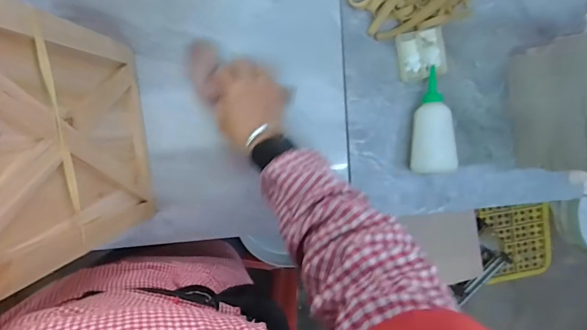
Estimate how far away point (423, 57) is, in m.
0.551
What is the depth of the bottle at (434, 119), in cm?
55.2
